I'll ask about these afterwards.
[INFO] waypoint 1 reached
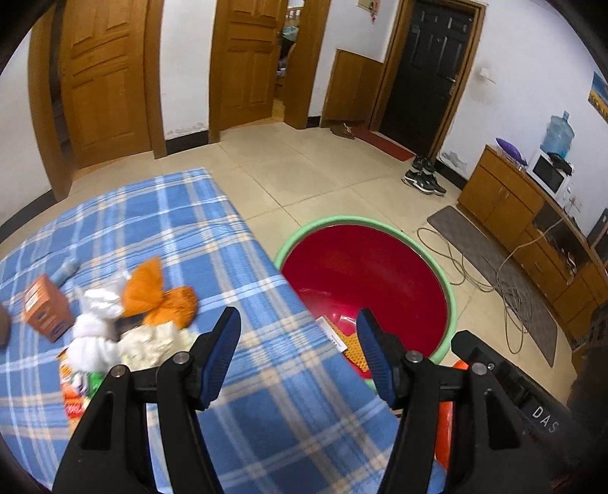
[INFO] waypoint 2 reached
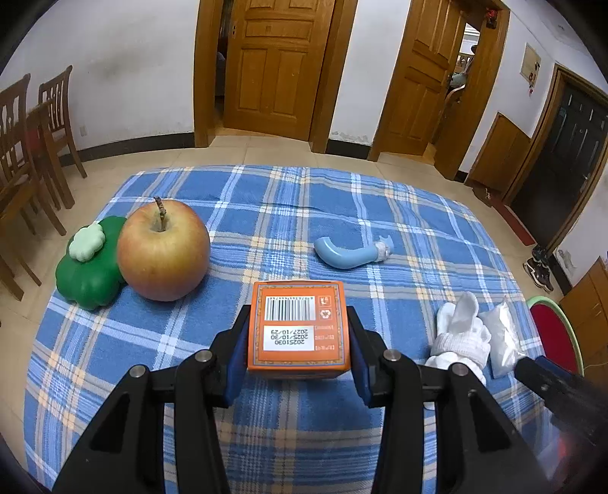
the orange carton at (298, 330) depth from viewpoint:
95 mm
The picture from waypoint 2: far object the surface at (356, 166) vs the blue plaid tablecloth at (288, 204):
The surface at (356, 166)
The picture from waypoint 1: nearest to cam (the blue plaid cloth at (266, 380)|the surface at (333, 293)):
The blue plaid cloth at (266, 380)
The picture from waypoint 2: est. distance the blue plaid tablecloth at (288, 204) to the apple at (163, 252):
149 mm
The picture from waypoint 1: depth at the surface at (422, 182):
1562 mm
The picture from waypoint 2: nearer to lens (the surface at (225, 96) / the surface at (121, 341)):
The surface at (121, 341)
